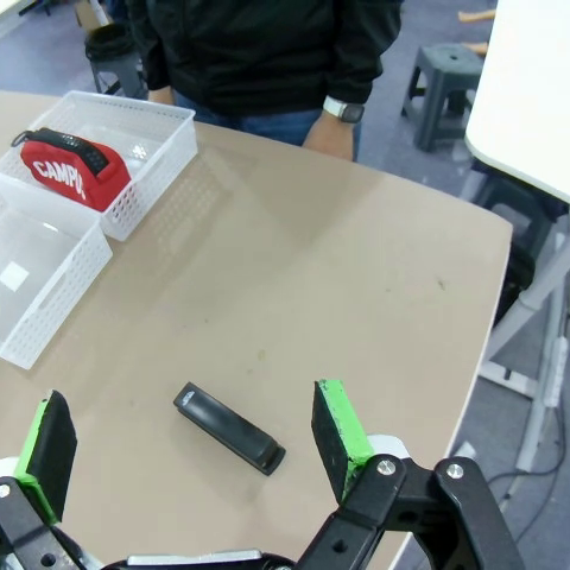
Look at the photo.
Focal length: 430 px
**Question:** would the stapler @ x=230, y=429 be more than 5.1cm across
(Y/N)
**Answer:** N

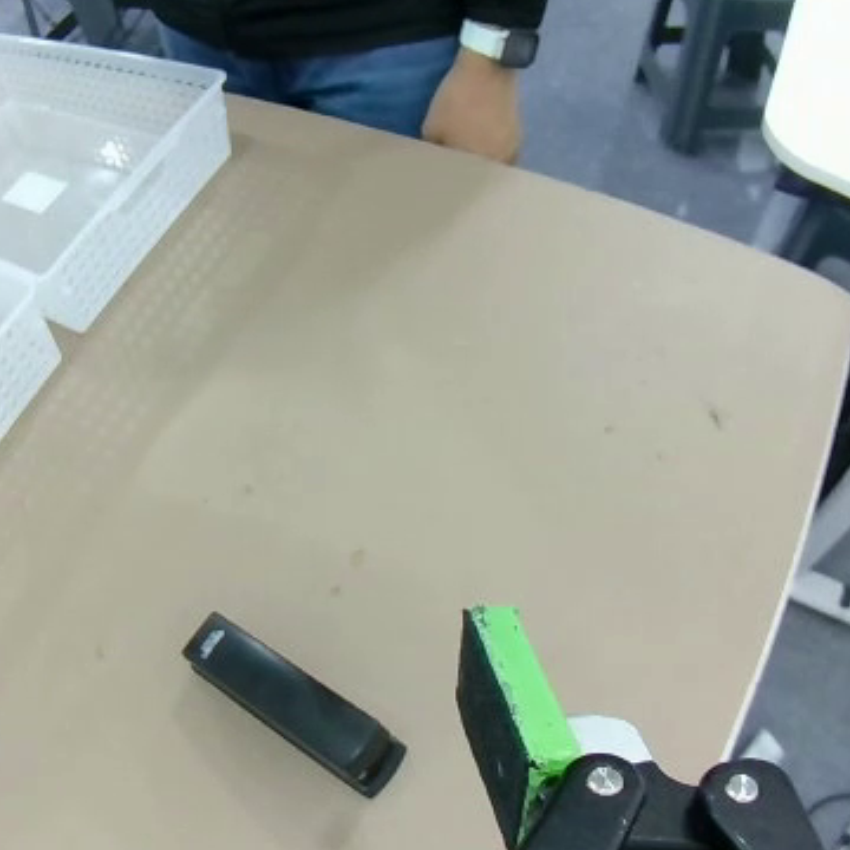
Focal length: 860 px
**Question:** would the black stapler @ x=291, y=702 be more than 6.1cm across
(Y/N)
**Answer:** N

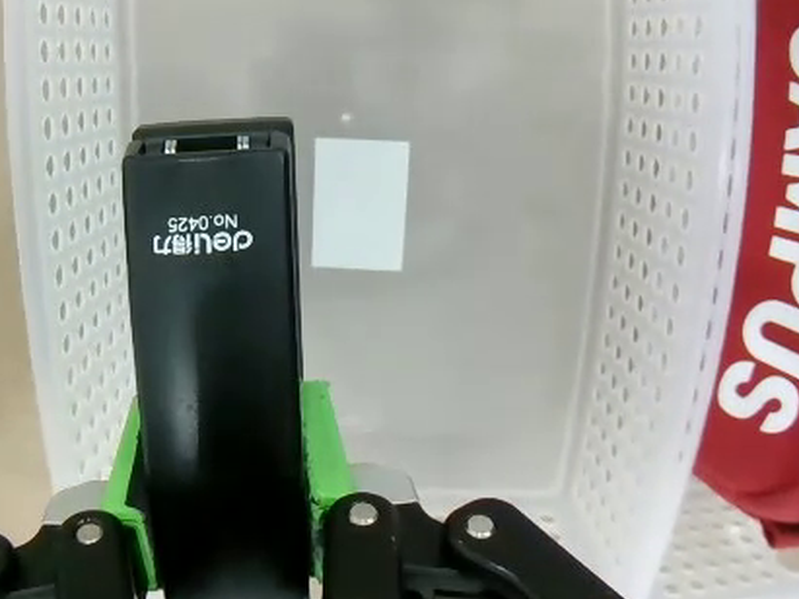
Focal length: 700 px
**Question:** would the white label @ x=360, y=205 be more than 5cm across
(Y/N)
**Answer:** N

